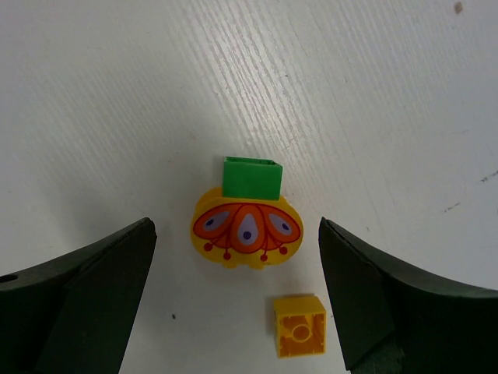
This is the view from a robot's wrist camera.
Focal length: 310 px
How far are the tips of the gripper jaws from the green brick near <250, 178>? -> 1.1 in
